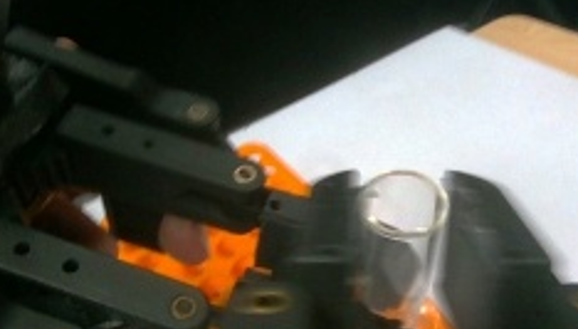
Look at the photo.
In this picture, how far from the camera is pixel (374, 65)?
roughly 54.5 cm

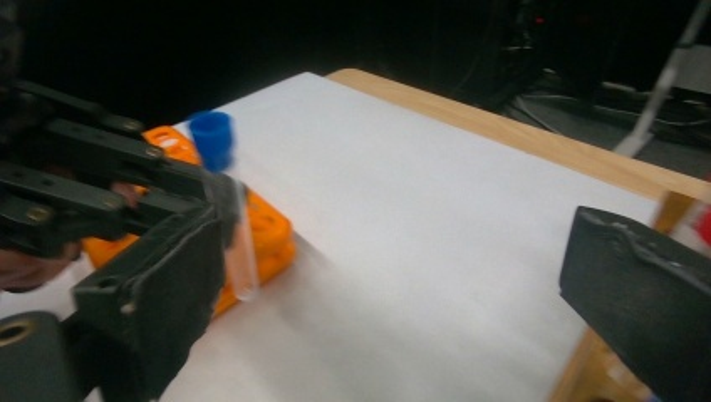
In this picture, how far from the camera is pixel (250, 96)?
roughly 57.6 cm

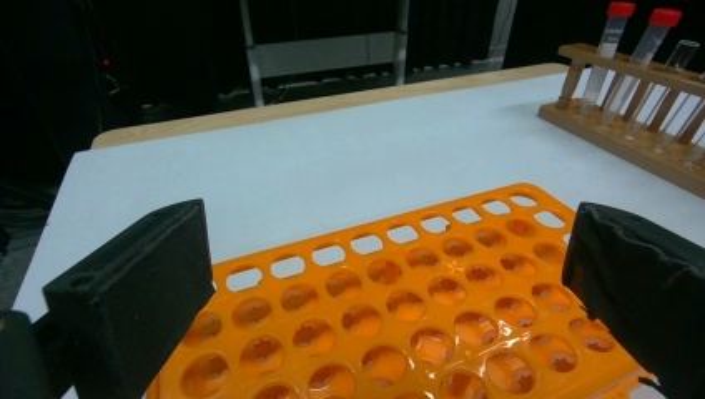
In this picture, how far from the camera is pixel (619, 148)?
roughly 37.3 cm

